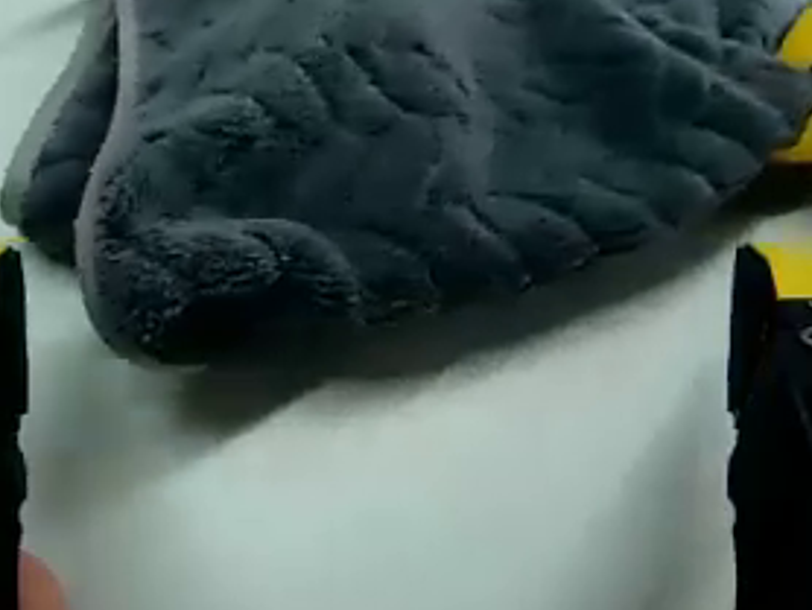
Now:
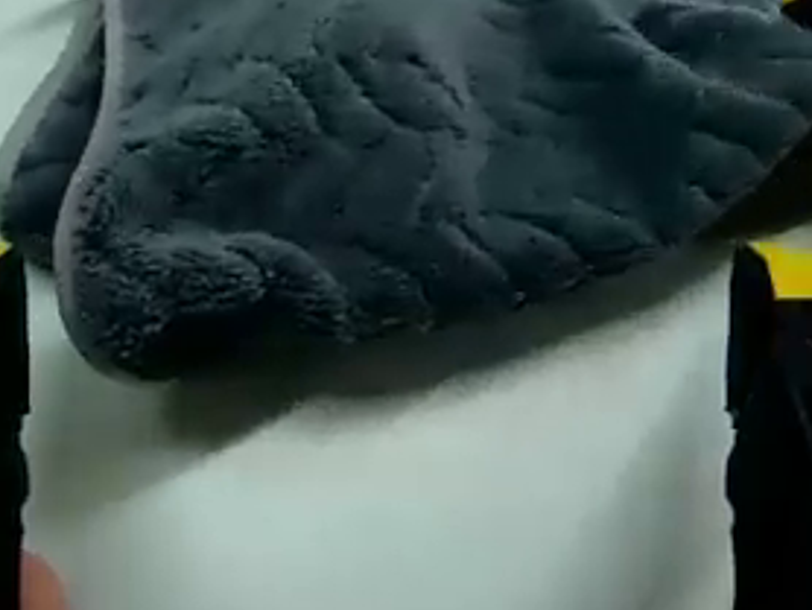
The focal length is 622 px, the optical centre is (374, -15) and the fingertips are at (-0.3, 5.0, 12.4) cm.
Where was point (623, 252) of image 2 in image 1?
[629, 232]
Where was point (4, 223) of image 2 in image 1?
[23, 220]
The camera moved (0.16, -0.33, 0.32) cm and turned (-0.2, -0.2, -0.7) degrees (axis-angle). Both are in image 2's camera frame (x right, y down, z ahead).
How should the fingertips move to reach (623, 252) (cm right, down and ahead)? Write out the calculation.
Same point in image 1: (629, 232)
Lens distortion: too large to triangulate
Depth ≈ 13.2 cm
Right of the camera ≈ 6.0 cm
Down from the camera ≈ 6.5 cm
From the fingertips = (right, down, depth) - fingertips = (6.0, 6.5, 13.2) - (-0.3, 5.0, 12.4) = (6.3, 1.5, 0.8) cm
Would closing now pinch that exact spot? no
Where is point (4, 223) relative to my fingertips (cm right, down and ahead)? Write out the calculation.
Same point in image 1: (23, 220)
Lens distortion: too large to triangulate
Depth ≈ 13.3 cm
Right of the camera ≈ -9.7 cm
Down from the camera ≈ 6.2 cm
From the fingertips = (right, down, depth) - fingertips = (-9.7, 6.2, 13.3) - (-0.3, 5.0, 12.4) = (-9.4, 1.2, 0.9) cm
Would closing now pinch that exact spot? no
